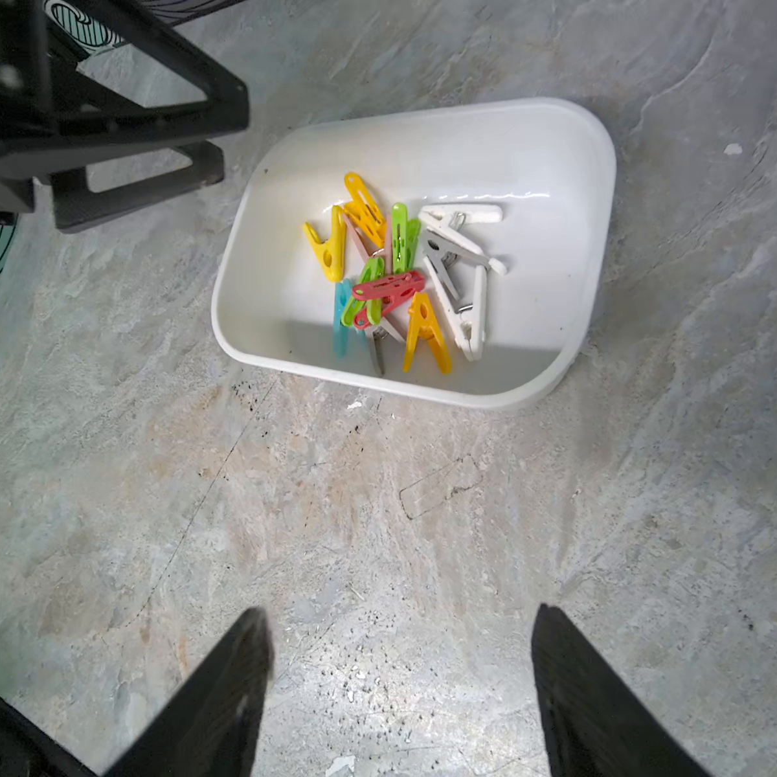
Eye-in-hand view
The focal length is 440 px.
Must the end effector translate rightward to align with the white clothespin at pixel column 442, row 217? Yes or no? Yes
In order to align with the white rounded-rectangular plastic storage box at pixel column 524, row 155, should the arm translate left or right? Right
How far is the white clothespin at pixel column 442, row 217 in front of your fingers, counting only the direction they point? 275 mm
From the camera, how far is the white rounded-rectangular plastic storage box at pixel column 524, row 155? 268 mm
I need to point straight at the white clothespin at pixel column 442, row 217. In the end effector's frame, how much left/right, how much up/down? 36 mm to the right, 47 mm up
